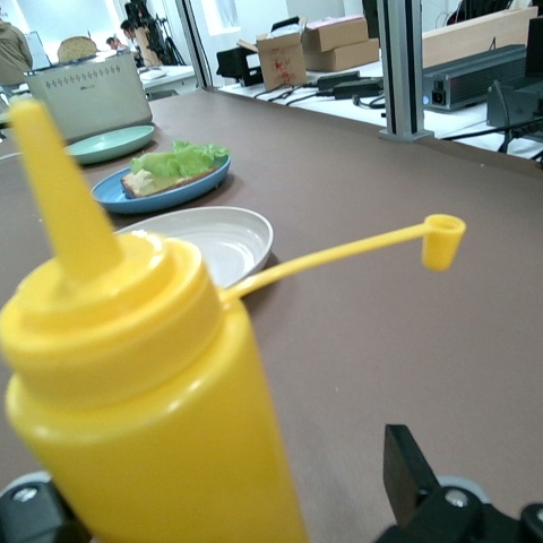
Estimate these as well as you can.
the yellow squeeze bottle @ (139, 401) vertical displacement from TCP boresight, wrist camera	up: 5.1 cm
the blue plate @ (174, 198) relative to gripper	left: 12.6 cm, then up: 10.8 cm, then forward: 39.1 cm
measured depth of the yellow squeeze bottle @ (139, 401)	6.7 cm
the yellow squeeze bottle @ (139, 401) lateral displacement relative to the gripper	left: 1.3 cm
